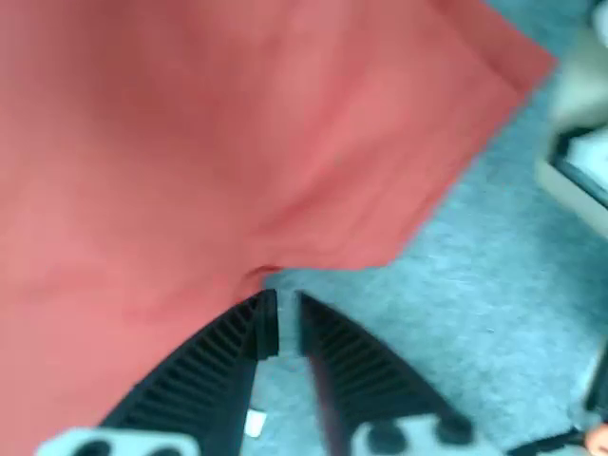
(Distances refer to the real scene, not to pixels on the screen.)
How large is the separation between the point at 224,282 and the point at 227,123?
7.6cm

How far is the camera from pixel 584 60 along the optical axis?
173 millimetres

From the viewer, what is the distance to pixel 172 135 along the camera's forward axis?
19.2 centimetres

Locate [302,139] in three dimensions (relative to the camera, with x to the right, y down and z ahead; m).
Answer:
(0.000, -0.039, 0.188)

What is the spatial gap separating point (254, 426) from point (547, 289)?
0.165 m

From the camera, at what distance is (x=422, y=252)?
0.200 m

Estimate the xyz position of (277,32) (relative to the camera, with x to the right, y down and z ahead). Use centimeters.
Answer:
(-1.0, -8.1, 17.7)

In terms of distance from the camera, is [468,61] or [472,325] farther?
[472,325]

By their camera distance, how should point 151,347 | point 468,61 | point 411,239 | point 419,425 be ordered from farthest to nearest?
1. point 151,347
2. point 411,239
3. point 468,61
4. point 419,425

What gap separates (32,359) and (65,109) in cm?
13.6

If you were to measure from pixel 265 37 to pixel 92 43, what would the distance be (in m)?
0.075

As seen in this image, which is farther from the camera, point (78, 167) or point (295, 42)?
point (78, 167)

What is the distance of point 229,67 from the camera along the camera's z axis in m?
0.182

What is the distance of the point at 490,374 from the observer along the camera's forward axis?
0.708 ft

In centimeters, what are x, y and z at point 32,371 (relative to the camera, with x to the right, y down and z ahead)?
(-14.7, 7.8, 23.5)

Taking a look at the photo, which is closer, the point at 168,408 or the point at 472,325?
the point at 168,408

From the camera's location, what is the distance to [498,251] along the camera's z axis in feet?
0.647

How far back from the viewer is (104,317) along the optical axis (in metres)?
0.222

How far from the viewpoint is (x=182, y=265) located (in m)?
0.210

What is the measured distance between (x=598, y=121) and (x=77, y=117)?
0.226 metres

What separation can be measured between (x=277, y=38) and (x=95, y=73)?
8.1 centimetres

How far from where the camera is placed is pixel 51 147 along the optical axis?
19.8cm

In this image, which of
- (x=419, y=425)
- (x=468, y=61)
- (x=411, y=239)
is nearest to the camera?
(x=419, y=425)
